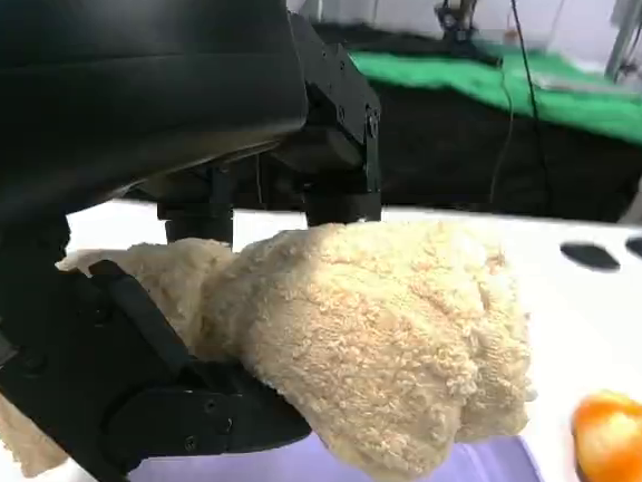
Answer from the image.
What's the spatial distance between the surface at (x=537, y=399) and the surface at (x=589, y=143)? Report lengths in cm.

roughly 61.8 cm

Could you estimate how much farther the surface at (x=621, y=320) is from the camera than the surface at (x=411, y=407)? Report lengths in cm.

roughly 25.9 cm

From the camera's viewpoint, is the surface at (x=537, y=399) closer in than the surface at (x=633, y=135)?

yes

Say the depth of the surface at (x=362, y=359). Report lengths in cm.

roughly 9.5 cm

What's the camera depth reading for the surface at (x=589, y=143)? Report lengths in cm.

roughly 73.6 cm

What distance is the surface at (x=454, y=162) from the camera at? Report lengths in cm.

roughly 78.6 cm

How far is the surface at (x=633, y=135) away from the surface at (x=362, y=359)? Report lengths in cm.

roughly 81.1 cm

